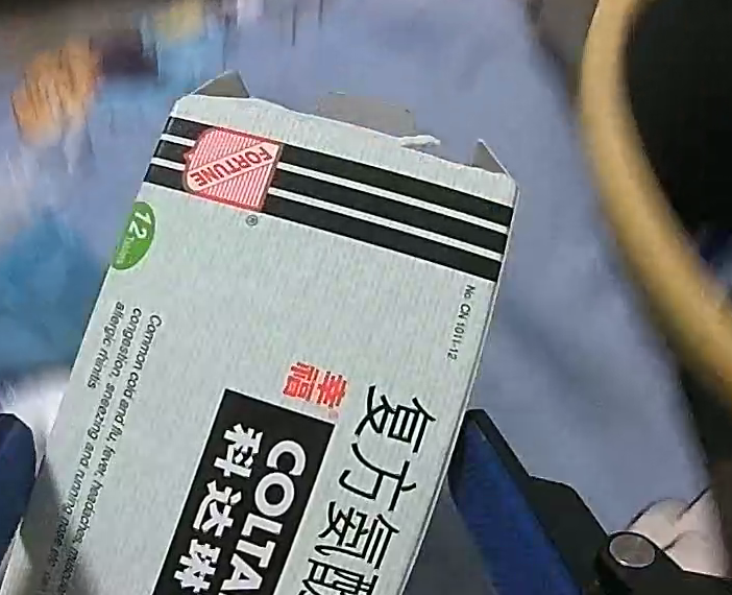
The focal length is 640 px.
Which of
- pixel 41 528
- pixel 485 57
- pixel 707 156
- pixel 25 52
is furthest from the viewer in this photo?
pixel 25 52

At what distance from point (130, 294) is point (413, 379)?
0.170 feet

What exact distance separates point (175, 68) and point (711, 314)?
0.259 meters

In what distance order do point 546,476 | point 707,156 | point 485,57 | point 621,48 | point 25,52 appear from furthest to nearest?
point 25,52, point 707,156, point 485,57, point 621,48, point 546,476

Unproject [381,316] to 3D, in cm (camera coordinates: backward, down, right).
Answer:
(-10.9, 0.3, 0.3)

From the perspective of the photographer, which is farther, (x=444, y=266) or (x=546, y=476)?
(x=546, y=476)

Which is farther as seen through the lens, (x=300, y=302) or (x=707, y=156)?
(x=707, y=156)

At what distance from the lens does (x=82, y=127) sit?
29.0 cm

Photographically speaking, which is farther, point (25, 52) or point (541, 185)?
point (25, 52)

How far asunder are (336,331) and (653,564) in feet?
0.209

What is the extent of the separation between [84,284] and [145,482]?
0.149m

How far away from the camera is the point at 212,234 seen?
11.1 centimetres

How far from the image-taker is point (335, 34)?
284 mm

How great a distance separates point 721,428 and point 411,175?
0.555ft

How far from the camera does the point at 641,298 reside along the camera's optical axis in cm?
20.9

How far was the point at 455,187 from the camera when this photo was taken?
4.50 inches

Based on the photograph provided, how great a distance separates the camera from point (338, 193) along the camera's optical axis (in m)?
0.113

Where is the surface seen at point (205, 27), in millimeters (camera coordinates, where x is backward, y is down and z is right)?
(-295, -136, -77)

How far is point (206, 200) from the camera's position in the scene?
11.3 cm

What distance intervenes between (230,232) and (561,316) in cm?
14.9

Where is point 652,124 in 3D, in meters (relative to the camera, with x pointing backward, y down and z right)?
(-0.360, -0.101, 0.181)

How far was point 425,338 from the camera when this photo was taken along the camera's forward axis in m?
0.109

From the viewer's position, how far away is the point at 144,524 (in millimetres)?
102
